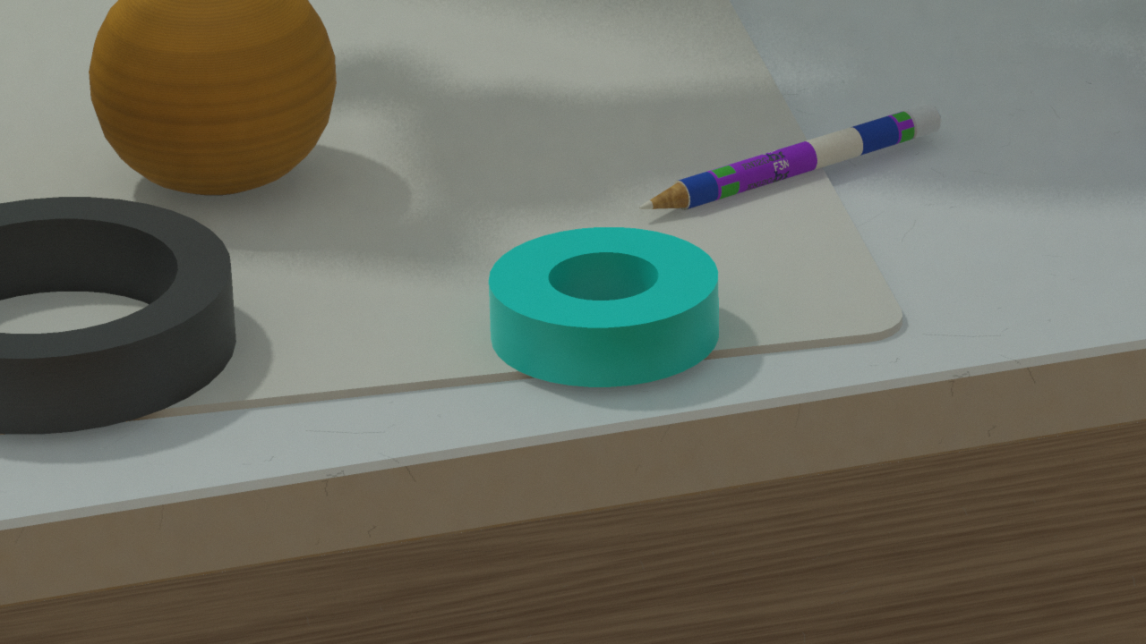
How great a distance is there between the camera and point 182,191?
1.426 meters

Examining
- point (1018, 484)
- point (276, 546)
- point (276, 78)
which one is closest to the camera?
point (276, 546)

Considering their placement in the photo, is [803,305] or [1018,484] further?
[1018,484]

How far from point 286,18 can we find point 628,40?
168mm

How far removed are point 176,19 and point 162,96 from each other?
0.94 inches

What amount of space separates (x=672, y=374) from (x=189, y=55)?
7.43 inches

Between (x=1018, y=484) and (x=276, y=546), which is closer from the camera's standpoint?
(x=276, y=546)

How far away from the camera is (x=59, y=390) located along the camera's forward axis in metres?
1.294

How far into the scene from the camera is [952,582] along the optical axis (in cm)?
242.0

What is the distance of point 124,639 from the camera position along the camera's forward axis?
7.845 ft

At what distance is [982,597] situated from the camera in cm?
240.6

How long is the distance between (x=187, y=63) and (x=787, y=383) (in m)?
0.215

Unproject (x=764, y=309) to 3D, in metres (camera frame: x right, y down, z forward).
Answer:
(0.056, -0.004, 1.358)

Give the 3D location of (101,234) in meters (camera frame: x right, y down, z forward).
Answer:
(-0.140, -0.026, 1.370)

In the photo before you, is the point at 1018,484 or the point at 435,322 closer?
the point at 435,322

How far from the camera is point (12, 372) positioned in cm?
129.1

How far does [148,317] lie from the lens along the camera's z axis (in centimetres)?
131.0

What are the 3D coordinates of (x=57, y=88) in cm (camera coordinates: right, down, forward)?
(-16.9, -7.7, 151.8)

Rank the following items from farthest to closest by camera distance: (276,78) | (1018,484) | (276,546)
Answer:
(1018,484) → (276,78) → (276,546)

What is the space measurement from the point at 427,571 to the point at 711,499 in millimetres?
168

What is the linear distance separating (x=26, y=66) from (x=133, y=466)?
284 mm

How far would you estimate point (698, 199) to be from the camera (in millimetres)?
1418

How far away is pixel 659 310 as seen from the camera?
1316 mm
